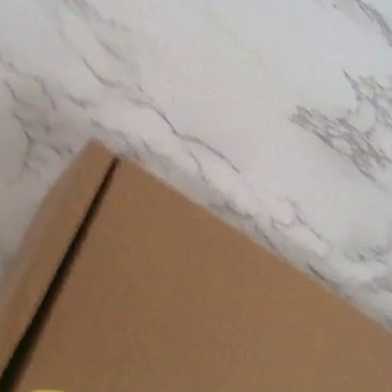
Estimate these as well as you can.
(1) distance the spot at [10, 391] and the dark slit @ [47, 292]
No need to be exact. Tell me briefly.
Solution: Looks like 3cm.
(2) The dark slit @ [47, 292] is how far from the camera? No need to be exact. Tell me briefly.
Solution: Estimated at 16cm.
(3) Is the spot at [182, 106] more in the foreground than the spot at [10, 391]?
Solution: No
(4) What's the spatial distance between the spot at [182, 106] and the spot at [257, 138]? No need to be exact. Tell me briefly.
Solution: That's roughly 4cm.
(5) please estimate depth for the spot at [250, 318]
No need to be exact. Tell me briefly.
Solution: Around 19cm.
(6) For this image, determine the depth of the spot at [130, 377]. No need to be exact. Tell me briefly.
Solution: Its depth is about 17cm.
